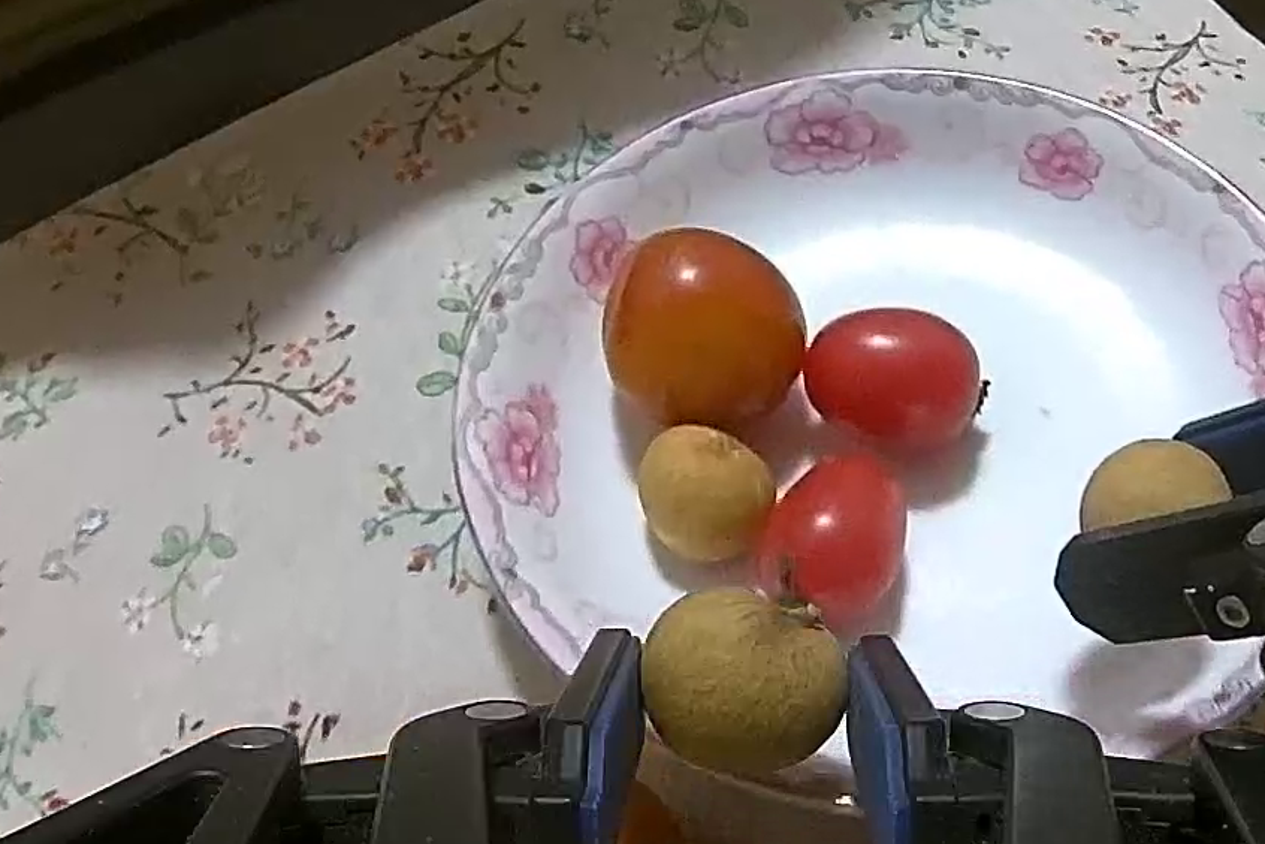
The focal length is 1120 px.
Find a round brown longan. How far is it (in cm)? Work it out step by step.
Location: (745, 684)
Endpoints: (723, 771), (763, 593)
Apparent size = √((763 - 723)² + (771 - 593)²) = 182 px
Actual size ≈ 2.5 cm
Distance = focal length · actual size / apparent size = 1120 · 2.5 / 182 = 15.4 cm
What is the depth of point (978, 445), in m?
0.235
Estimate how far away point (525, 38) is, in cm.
31.7
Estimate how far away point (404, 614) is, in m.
0.226
